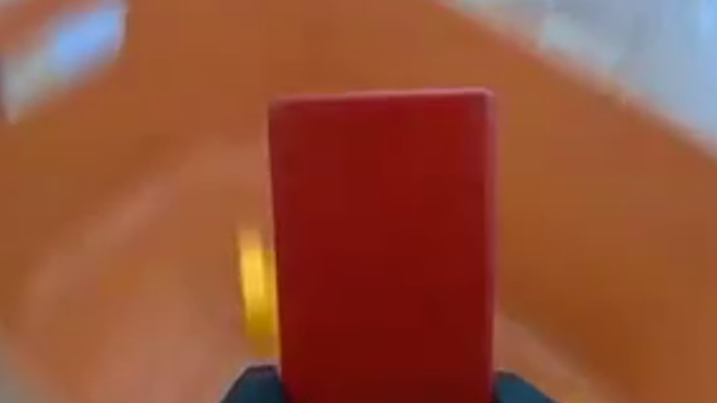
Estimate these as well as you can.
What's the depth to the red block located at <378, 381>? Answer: 9.4 cm
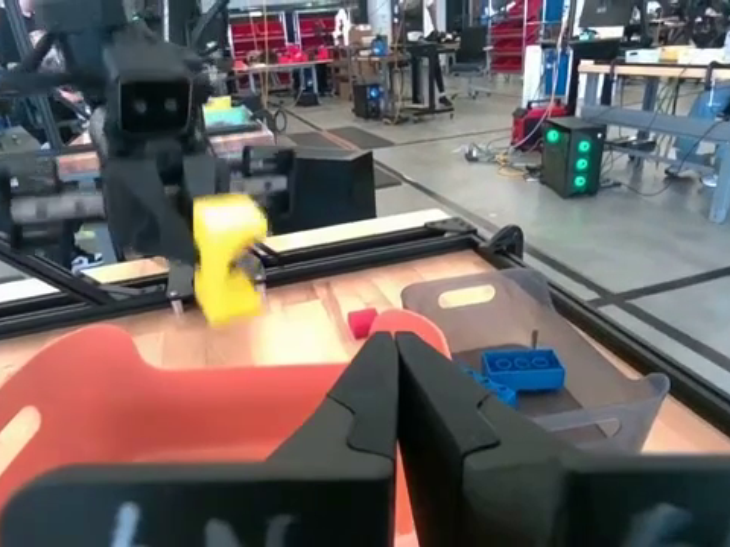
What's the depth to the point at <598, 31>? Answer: 367.7 cm
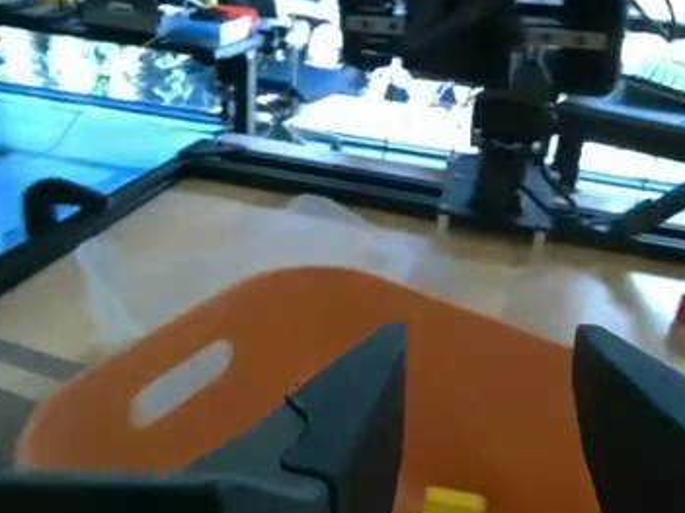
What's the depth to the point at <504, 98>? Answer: 63.0 cm
